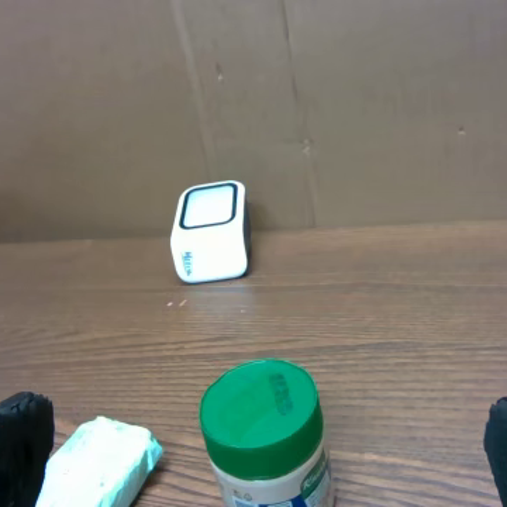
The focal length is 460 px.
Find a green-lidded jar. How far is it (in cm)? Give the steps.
Position in the image: (261, 407)
Endpoints: (206, 445), (323, 429)
Size in the image = √((323 - 206)² + (445 - 429)²) = 118 px
True size ≈ 6.1 cm
Depth = focal length · true size / size in the image = 460 · 6.1 / 118 = 23.8 cm
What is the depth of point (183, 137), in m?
0.66
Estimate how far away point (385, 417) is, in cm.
32.3
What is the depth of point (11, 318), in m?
0.56
